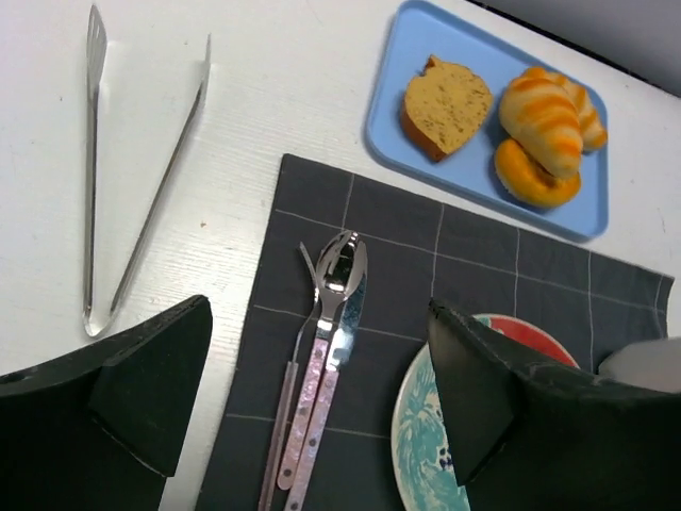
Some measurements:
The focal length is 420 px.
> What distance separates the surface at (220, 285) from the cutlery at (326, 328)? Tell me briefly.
Looks like 3.7 inches.
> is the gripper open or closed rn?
open
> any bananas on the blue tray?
no, none
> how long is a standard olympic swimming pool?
50 metres
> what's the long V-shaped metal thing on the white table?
It's a pair of metal tongs.
